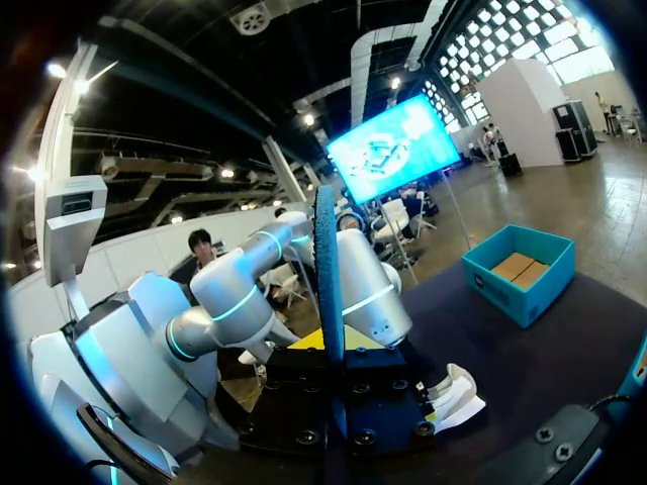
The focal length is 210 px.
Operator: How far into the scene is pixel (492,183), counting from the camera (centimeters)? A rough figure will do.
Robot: 408 cm
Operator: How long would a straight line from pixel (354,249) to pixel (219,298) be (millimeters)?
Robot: 267 mm
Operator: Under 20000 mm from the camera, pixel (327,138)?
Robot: yes
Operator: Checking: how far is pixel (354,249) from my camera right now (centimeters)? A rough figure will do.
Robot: 32 cm
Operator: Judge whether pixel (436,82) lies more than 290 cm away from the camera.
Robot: yes
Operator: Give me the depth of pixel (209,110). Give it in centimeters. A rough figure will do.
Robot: 300 cm
